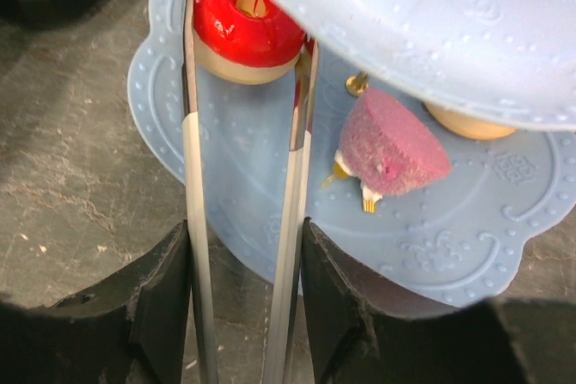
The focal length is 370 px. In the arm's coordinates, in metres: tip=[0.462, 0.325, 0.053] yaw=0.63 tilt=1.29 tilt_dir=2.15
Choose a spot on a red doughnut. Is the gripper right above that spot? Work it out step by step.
Red doughnut: at (249, 37)
Going straight down, the gripper lands at: (240, 242)
Offset right in the image ≈ -0.002 m
Offset up in the image ≈ 0.082 m
Image right, in the arm's axes = (cos(yaw), sin(yaw)) = (cos(0.63), sin(0.63)) = (0.808, 0.589)
Image up, in the arm's axes = (-sin(yaw), cos(yaw)) = (-0.589, 0.808)
Move = offset right × image right + offset up × image up = -0.002 × (0.808, 0.589) + 0.082 × (-0.589, 0.808) = (-0.050, 0.065) m
Goal = tip + move = (0.462, 0.325) + (-0.050, 0.065) = (0.412, 0.390) m
Distance to move = √((-0.050)² + 0.065²) = 0.082 m
Lined up (within 0.02 m)? 0.082 ≥ 0.02, so no
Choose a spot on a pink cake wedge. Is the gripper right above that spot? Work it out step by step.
Pink cake wedge: at (391, 155)
Going straight down, the gripper lands at: (240, 242)
Offset right in the image ≈ 0.063 m
Offset up in the image ≈ 0.036 m
Image right, in the arm's axes = (cos(yaw), sin(yaw)) = (cos(0.63), sin(0.63)) = (0.808, 0.589)
Image up, in the arm's axes = (-sin(yaw), cos(yaw)) = (-0.589, 0.808)
Move = offset right × image right + offset up × image up = 0.063 × (0.808, 0.589) + 0.036 × (-0.589, 0.808) = (0.030, 0.066) m
Goal = tip + move = (0.462, 0.325) + (0.030, 0.066) = (0.492, 0.391) m
Distance to move = √(0.030² + 0.066²) = 0.072 m
Lined up (within 0.02 m)? 0.072 ≥ 0.02, so no
